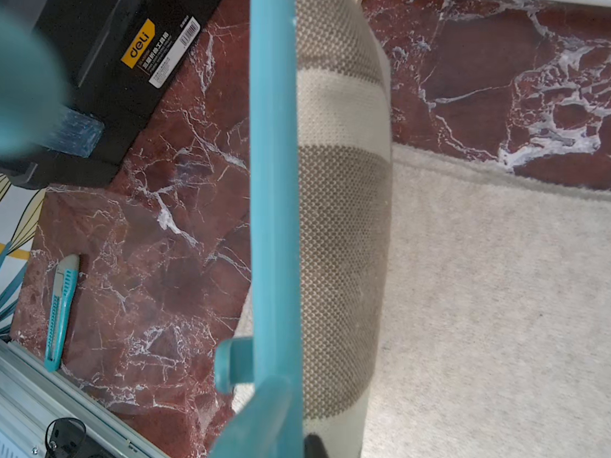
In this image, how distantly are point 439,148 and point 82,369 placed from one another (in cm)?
51.4

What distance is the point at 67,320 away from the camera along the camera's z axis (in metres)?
0.488

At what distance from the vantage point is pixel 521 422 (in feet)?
1.007

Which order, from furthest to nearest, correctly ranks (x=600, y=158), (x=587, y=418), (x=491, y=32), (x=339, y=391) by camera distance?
(x=491, y=32)
(x=600, y=158)
(x=587, y=418)
(x=339, y=391)

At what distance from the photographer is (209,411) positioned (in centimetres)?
41.4

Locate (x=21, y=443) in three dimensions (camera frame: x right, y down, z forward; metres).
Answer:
(-0.415, 0.293, 0.499)

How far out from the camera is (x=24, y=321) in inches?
20.54

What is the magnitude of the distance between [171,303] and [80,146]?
196 millimetres

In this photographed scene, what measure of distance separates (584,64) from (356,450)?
0.339 metres

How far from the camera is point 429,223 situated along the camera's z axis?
1.109 feet

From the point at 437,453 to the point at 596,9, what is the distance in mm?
370

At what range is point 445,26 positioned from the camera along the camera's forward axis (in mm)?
364

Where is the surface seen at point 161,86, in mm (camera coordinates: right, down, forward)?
(-178, -162, 445)

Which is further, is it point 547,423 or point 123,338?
point 123,338

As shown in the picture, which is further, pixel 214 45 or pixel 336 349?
pixel 214 45

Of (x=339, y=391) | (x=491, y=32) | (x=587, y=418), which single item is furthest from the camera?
(x=491, y=32)

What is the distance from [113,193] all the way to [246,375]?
1.553 feet

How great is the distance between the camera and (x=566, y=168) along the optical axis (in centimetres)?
32.6

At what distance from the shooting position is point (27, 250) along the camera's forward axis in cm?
59.0

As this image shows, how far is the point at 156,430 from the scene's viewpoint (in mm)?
436

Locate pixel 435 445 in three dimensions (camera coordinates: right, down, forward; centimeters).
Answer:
(11.1, 17.6, 32.5)

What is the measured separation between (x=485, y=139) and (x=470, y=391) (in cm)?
20.5

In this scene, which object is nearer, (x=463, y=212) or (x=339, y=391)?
(x=339, y=391)
